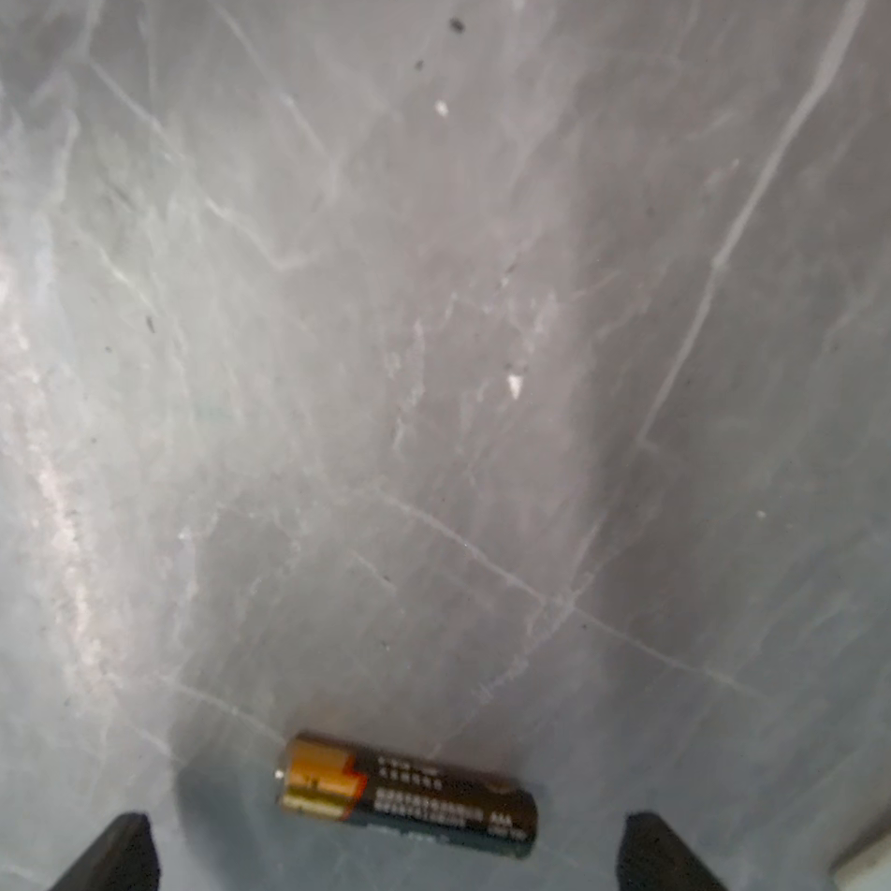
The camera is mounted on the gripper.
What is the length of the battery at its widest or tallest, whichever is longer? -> Around 1.7 inches.
